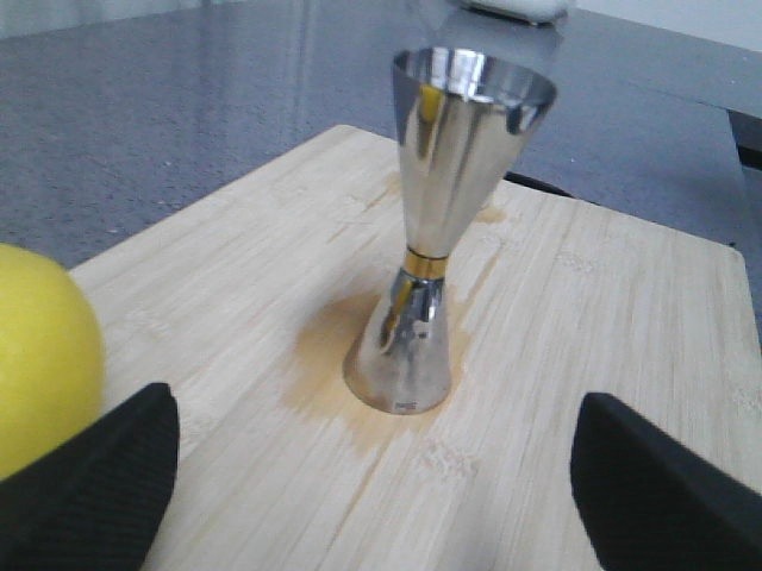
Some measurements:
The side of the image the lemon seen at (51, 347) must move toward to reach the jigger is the right.
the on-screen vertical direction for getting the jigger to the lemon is down
